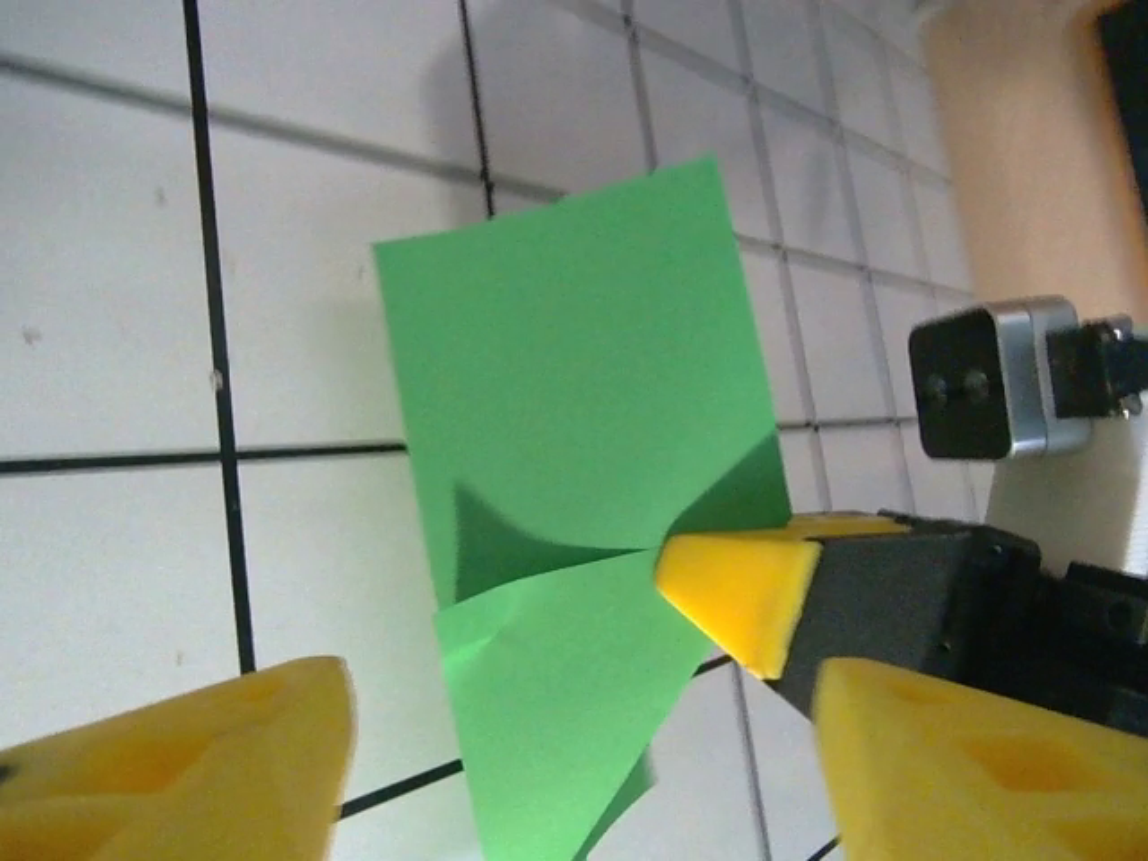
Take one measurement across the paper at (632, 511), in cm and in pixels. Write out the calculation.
Real size ≈ 9.4 cm
Edge pixels: (425, 545), (785, 486)
Apparent size = sqrt((785 - 425)^2 + (545 - 486)^2) = 365 px
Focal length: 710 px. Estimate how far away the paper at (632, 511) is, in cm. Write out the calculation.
Distance = focal length * real size / apparent size = 710 * 9.4 / 365 = 18.3 cm
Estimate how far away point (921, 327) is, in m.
0.213
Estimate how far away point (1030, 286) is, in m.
0.625
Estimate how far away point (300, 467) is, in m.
0.203
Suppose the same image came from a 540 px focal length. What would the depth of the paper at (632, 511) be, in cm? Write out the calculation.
Distance = focal length * real size / apparent size = 540 * 9.4 / 365 = 13.9 cm
